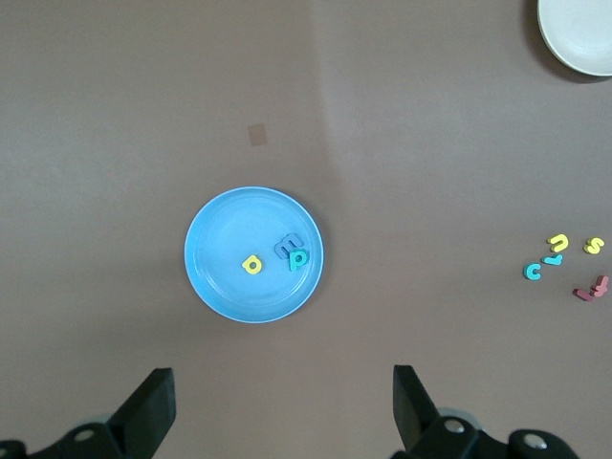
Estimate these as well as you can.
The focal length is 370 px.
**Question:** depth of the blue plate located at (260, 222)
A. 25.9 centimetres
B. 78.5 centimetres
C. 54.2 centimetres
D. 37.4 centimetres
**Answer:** C.

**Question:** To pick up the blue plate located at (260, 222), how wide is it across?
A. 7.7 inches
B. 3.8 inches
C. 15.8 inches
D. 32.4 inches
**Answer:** A.

